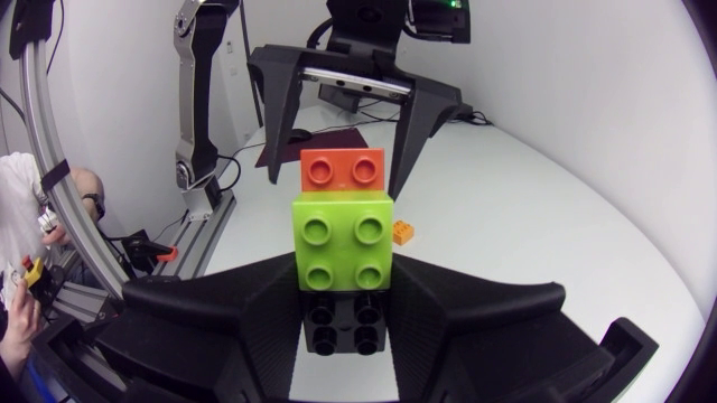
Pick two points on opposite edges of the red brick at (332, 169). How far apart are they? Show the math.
Actual size ≈ 3.3 cm
Edges: (301, 170), (385, 169)
Size in pixels = √((385 − 301)² + (170 − 169)²) = 84 px
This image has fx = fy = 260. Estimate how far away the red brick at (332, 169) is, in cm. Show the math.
Distance from the camera = focal length × actual size ÷ size in pixels = 260 × 3.3 ÷ 84 = 10.2 cm
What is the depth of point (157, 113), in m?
1.31
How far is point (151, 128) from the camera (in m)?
1.25
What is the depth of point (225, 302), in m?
0.04
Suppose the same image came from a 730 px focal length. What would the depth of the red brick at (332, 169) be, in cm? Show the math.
Distance from the camera = focal length × actual size ÷ size in pixels = 730 × 3.3 ÷ 84 = 28.7 cm
